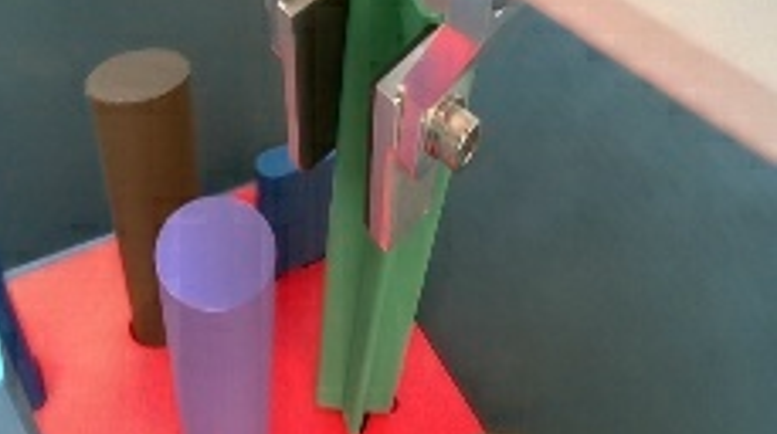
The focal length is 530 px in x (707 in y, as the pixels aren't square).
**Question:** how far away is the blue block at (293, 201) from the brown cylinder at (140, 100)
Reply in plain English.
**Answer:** ~9.1 cm

